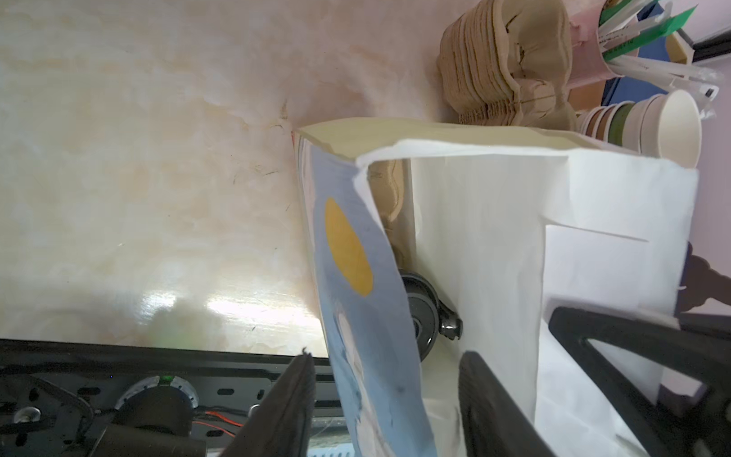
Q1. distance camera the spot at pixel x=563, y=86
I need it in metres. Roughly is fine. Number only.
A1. 0.30

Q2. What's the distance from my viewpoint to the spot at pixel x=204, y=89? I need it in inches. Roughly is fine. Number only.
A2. 12

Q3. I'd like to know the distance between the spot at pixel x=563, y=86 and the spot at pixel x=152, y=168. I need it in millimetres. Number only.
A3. 422

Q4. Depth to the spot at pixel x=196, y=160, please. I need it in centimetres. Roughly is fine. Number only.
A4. 30

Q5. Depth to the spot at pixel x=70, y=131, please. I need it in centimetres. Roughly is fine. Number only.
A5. 27

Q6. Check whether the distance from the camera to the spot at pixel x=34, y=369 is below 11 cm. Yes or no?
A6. No

